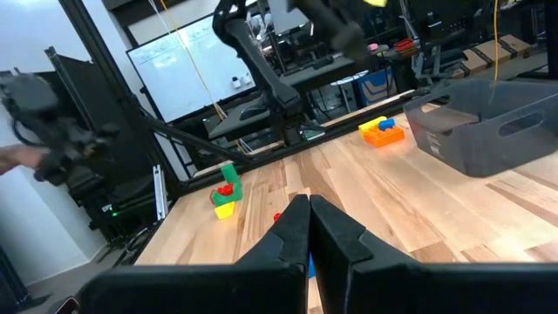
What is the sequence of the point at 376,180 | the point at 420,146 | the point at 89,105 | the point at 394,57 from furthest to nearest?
the point at 394,57
the point at 89,105
the point at 420,146
the point at 376,180

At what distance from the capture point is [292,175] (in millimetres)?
647

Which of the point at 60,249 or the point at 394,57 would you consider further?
the point at 60,249

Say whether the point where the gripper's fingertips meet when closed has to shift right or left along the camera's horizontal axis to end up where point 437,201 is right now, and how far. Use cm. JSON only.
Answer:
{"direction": "right", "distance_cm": 19.5}

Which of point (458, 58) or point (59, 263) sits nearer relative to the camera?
point (59, 263)

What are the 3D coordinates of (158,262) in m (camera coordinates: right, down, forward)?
(-0.233, 0.192, 0.516)

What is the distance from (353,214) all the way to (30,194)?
3.401m

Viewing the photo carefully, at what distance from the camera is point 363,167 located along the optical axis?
55.5cm

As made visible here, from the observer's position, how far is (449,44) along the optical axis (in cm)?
341.7

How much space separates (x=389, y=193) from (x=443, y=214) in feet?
0.311

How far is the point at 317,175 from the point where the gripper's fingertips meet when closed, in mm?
491

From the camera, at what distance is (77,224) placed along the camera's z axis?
9.597 feet

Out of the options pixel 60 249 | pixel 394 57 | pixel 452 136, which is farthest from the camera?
pixel 60 249

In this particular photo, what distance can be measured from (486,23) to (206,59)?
298.3 centimetres

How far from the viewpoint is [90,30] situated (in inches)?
26.89

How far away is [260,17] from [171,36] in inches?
46.97

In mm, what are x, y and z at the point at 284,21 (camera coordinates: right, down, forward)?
(-7, -1758, 3652)

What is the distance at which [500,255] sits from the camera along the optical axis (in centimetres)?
27.3

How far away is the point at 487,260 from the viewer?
0.273m

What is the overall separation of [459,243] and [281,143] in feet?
2.007

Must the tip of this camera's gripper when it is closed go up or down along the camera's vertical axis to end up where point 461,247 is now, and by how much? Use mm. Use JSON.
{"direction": "down", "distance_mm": 77}

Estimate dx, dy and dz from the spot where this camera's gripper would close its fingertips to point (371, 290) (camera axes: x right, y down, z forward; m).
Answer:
(0.004, 0.005, -0.061)

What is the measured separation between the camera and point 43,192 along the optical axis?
2730 mm

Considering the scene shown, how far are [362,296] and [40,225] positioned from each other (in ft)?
12.160

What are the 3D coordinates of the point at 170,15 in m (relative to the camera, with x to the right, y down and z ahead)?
(-1.497, -1.851, 3.663)

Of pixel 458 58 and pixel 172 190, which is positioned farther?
pixel 458 58

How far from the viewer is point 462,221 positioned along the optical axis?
1.087 ft
